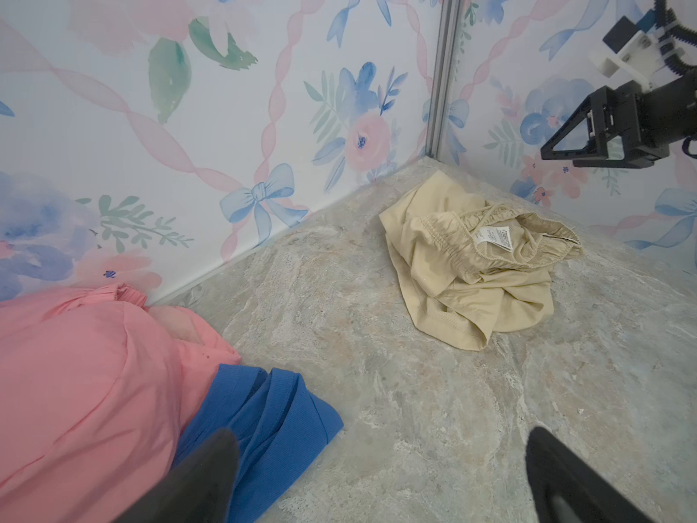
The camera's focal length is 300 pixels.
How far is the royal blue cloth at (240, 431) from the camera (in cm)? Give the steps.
Physical size ≈ 12.7 cm
Endpoints: (206, 396), (292, 483)
Size in the image = √((292 - 206)² + (483 - 396)²) = 122 px
Distance from the camera = focal length × physical size / size in the image = 300 × 12.7 / 122 = 31.2 cm
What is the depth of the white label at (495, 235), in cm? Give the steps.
Physical size ≈ 5.2 cm
Endpoints: (477, 232), (510, 239)
Size in the image = √((510 - 477)² + (239 - 232)²) = 34 px
Distance from the camera = focal length × physical size / size in the image = 300 × 5.2 / 34 = 45.9 cm
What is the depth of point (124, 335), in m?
0.283
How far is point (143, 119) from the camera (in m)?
0.366
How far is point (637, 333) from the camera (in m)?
0.440
